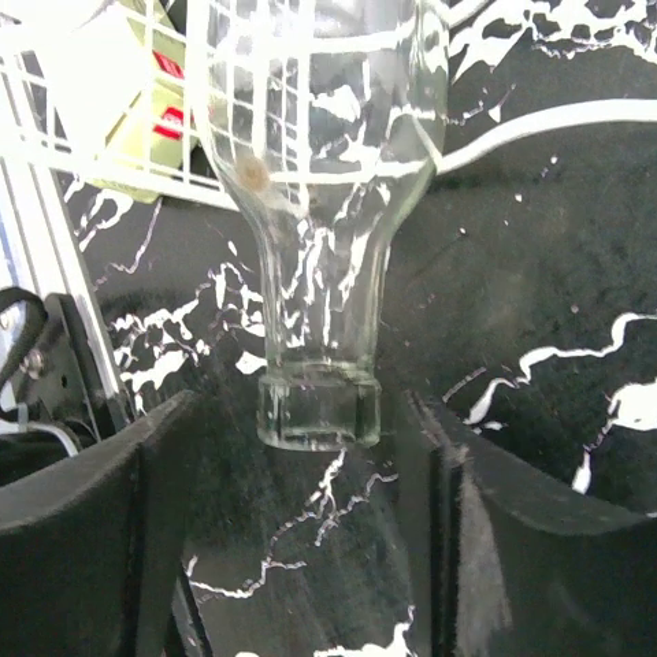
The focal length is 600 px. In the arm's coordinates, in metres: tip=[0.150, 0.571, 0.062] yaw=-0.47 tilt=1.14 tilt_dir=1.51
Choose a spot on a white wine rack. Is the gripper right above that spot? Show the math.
White wine rack: pixel (93, 151)
Where the gripper would land: (301, 404)
Gap right in the image ≈ -0.108 m
Gap up in the image ≈ 0.097 m
Image right, in the arm's axes = (cos(yaw), sin(yaw)) = (cos(-0.47), sin(-0.47)) = (0.892, -0.453)
Image up, in the arm's axes = (-sin(yaw), cos(yaw)) = (0.453, 0.892)
Move = gap right · image right + gap up · image up = -0.108 · (0.892, -0.453) + 0.097 · (0.453, 0.892) = (-0.052, 0.135) m
New position = tip + move = (0.150, 0.571) + (-0.052, 0.135) = (0.098, 0.706) m
Distance to move = √((-0.052)² + 0.135²) = 0.145 m
Lined up (within 0.02 m)? 0.145 ≥ 0.02, so no
